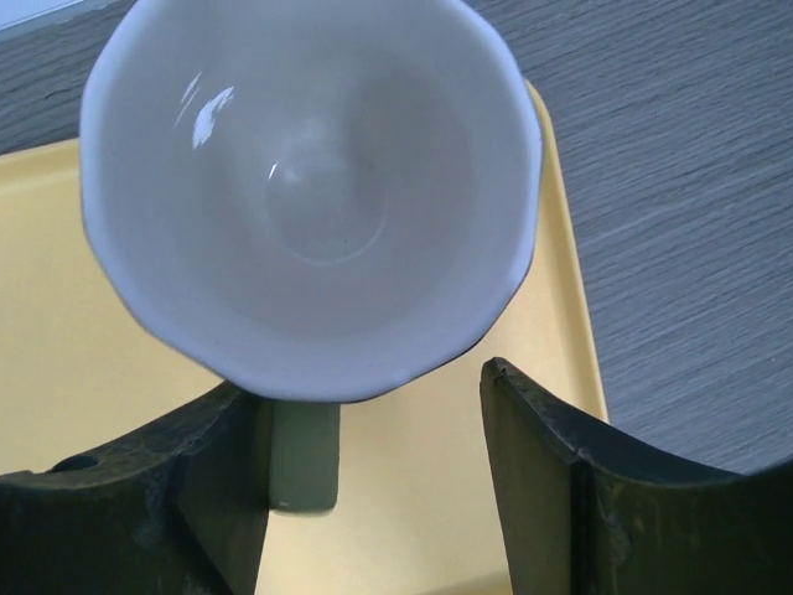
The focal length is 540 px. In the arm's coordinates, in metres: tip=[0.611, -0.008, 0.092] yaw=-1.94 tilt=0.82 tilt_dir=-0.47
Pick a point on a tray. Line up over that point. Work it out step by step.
Tray: at (22, 372)
Where the gripper would land: (368, 339)
Error right in the picture ~ -0.130 m
Error up in the picture ~ -0.010 m
Picture right, in the arm's axes = (cos(yaw), sin(yaw)) = (cos(-1.94), sin(-1.94)) = (-0.361, -0.933)
Picture up, in the arm's axes = (-sin(yaw), cos(yaw)) = (0.933, -0.361)
Move = error right * picture right + error up * picture up = -0.130 * (-0.361, -0.933) + (-0.010) * (0.933, -0.361) = (0.038, 0.125) m
New position = tip + move = (0.611, -0.008) + (0.038, 0.125) = (0.649, 0.117) m
Length of the move = sqrt(0.038**2 + 0.125**2) = 0.131 m
Lined up before the move (within 0.02 m)? 0.131 >= 0.02, so no
